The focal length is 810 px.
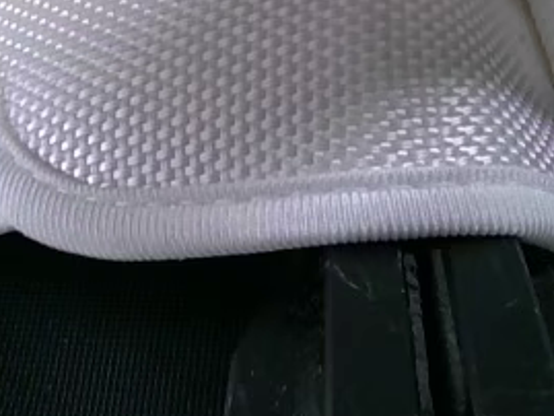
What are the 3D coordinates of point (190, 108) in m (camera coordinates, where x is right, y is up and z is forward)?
(-0.008, 0.009, 0.076)

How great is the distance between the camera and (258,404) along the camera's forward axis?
63 mm

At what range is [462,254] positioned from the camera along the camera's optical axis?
0.223 feet

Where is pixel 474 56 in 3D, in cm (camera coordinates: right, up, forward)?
(1.9, 1.4, 7.6)

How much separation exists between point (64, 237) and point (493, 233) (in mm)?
40

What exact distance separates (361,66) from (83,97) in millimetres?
28

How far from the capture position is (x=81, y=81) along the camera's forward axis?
82mm

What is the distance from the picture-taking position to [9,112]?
8.6 centimetres

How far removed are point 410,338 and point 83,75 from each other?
42mm

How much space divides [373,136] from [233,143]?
13 mm

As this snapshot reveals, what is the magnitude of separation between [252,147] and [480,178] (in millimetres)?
20

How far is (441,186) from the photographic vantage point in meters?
0.07

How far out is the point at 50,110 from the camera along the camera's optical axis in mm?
83

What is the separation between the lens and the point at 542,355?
0.203ft

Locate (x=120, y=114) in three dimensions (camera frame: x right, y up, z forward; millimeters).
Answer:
(-15, 9, 78)

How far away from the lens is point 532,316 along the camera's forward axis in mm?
64

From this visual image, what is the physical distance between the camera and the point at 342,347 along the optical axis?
0.205ft

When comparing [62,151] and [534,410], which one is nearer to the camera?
[534,410]
